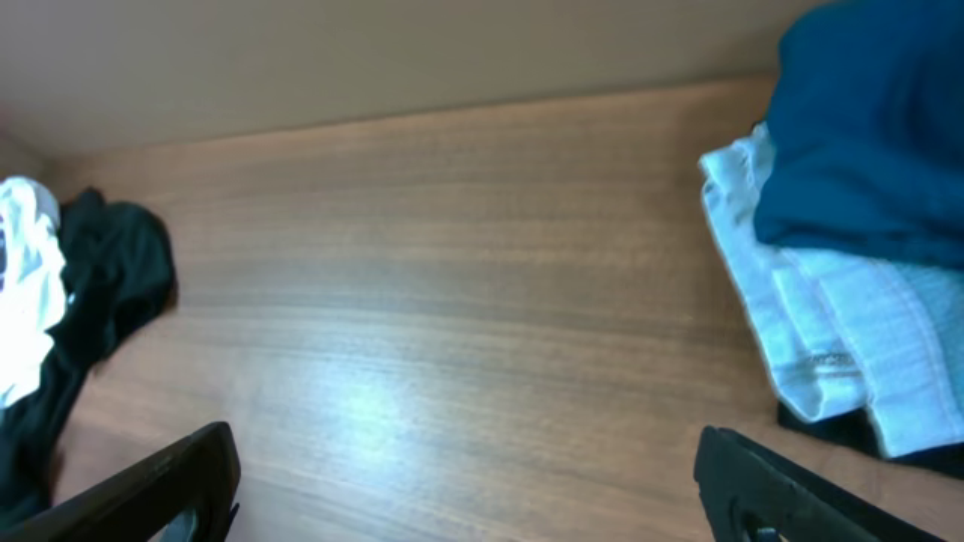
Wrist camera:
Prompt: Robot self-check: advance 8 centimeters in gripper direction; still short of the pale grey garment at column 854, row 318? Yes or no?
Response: yes

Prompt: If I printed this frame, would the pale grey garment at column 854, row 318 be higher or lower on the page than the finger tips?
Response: higher

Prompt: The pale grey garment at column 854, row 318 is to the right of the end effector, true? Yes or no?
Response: yes

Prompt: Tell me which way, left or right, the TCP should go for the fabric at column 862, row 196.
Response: right

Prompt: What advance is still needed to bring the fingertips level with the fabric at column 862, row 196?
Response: approximately 16.3 centimeters

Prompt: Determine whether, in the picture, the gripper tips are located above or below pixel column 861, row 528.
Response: above

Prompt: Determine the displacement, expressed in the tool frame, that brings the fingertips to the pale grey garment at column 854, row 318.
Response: right: 18.2 centimeters / down: 4.8 centimeters / forward: 13.3 centimeters

